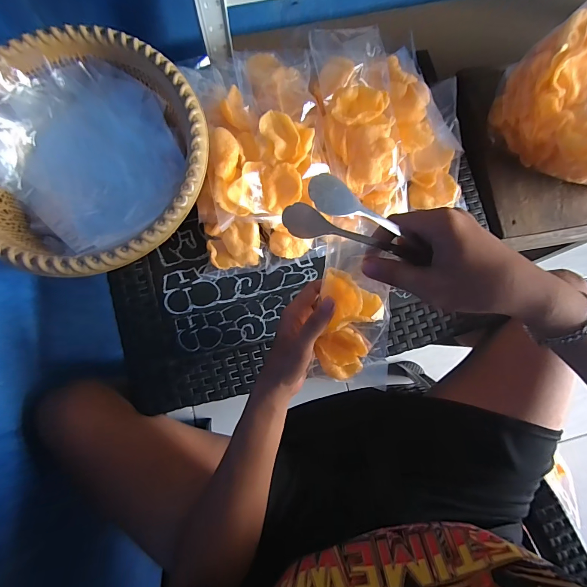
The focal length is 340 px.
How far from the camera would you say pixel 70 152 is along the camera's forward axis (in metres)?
0.416

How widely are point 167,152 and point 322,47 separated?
0.221 m

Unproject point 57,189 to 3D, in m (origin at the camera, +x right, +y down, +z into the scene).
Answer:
(-0.285, -0.126, 0.411)

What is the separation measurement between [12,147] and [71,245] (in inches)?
5.64

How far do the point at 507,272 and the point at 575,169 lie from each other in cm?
33.7

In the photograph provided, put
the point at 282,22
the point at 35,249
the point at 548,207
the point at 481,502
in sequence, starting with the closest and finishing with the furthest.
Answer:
the point at 35,249
the point at 481,502
the point at 548,207
the point at 282,22

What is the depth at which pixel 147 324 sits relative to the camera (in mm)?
458

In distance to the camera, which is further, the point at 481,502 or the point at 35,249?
the point at 481,502

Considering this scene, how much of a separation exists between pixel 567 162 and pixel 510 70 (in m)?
0.151

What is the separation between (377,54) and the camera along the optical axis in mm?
409

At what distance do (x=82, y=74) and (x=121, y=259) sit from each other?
9.23 inches

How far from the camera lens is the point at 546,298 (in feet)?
0.766

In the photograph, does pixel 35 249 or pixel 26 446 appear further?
pixel 26 446

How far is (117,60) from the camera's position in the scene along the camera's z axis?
0.381 m

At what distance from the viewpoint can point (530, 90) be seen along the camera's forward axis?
0.432 meters

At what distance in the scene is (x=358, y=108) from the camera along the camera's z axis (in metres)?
0.411

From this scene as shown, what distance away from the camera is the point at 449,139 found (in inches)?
17.68

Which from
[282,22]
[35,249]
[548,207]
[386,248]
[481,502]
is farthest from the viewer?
[282,22]

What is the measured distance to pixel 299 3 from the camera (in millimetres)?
786

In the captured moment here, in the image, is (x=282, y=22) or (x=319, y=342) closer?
(x=319, y=342)

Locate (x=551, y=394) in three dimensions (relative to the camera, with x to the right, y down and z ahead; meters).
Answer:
(0.320, 0.126, 0.423)

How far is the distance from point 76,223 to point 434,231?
38.5 cm

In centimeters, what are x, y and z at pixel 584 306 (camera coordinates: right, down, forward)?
(20.0, 0.9, 23.5)
